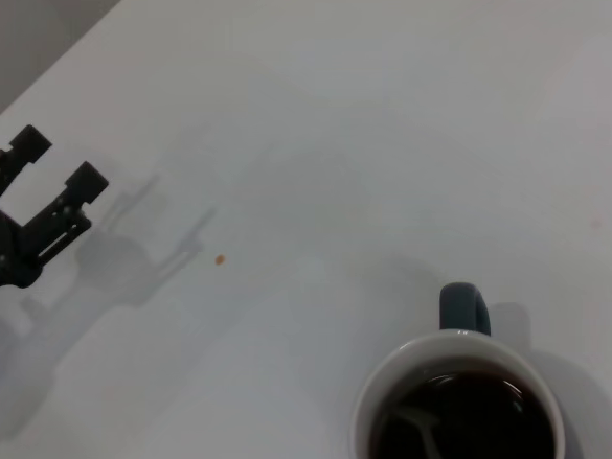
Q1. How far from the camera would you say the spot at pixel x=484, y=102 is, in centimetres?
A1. 41.0 centimetres.

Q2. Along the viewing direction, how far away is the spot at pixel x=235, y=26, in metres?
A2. 0.554 metres.

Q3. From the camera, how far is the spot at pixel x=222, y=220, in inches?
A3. 17.2 inches.

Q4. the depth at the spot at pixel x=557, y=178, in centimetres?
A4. 36.2 centimetres.

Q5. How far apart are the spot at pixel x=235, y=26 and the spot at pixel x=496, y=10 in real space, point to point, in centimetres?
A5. 22.2 centimetres.

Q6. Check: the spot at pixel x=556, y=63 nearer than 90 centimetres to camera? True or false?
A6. True.

